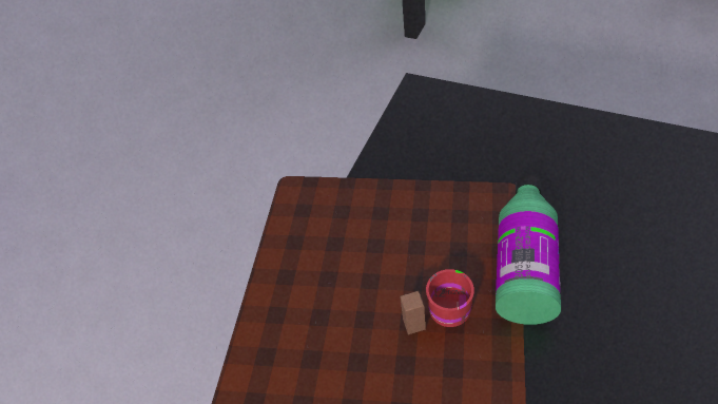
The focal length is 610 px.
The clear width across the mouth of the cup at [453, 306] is 2 inches.
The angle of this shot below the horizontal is 50°.
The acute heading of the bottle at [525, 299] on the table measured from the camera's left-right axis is 80°.
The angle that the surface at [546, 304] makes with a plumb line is 0°.
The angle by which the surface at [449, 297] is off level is 0°.
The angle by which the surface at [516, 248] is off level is 27°.
